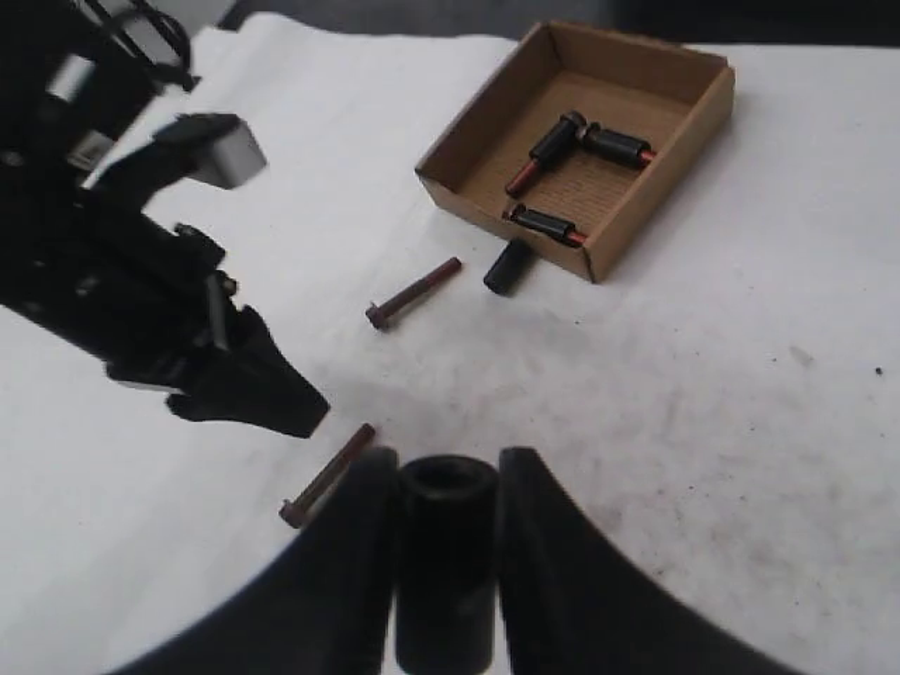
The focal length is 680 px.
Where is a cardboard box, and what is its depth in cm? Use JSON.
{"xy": [670, 169], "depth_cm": 42.4}
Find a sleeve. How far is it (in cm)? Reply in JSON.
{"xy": [446, 561], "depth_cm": 10.5}
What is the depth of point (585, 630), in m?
0.07
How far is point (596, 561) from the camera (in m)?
0.08
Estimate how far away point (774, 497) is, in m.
0.34
